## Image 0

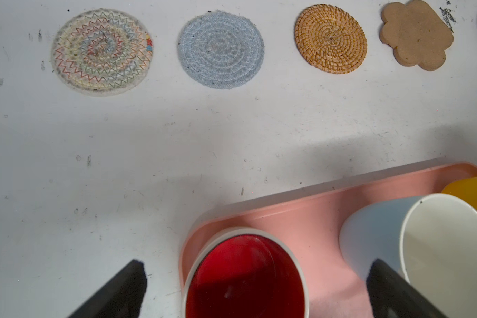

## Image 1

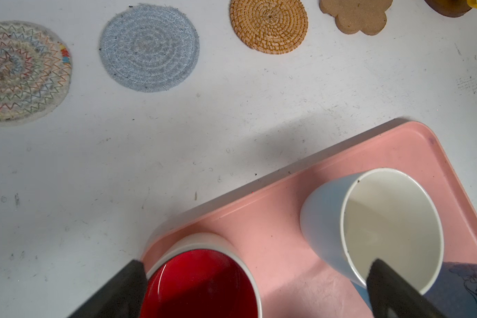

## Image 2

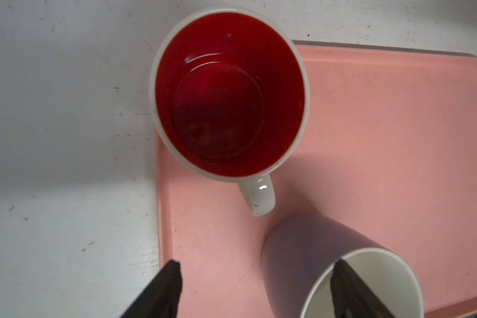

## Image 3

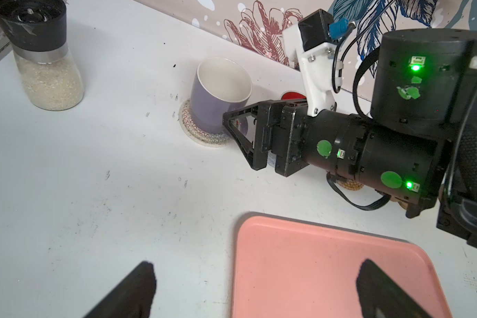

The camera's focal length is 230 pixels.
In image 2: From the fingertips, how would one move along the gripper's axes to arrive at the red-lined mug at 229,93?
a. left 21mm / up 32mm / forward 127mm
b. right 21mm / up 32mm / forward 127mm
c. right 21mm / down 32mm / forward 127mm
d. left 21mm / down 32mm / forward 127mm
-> a
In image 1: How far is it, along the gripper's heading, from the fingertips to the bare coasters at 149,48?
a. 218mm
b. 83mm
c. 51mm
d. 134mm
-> a
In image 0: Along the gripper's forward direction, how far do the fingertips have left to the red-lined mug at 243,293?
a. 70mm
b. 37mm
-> a
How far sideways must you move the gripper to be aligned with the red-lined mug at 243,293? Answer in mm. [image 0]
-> Left 10mm
